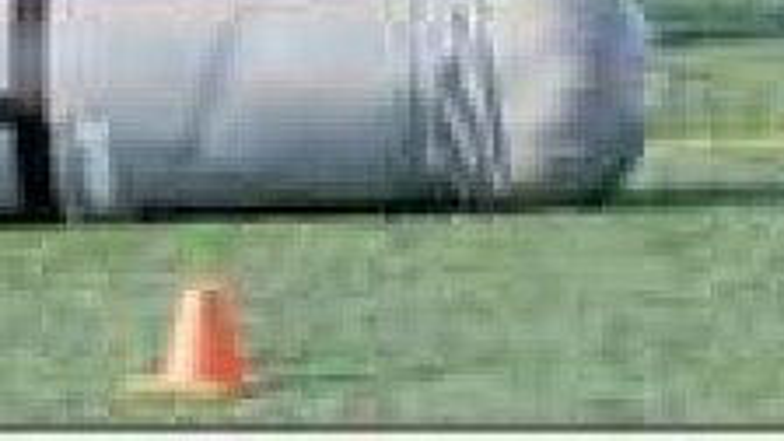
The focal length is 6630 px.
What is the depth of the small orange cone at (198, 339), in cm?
971.1
